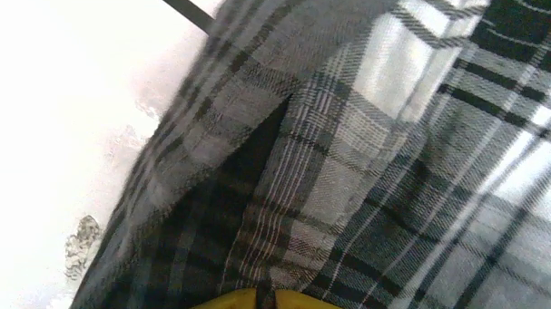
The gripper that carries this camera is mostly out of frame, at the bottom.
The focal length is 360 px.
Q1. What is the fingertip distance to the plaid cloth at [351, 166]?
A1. 45 mm

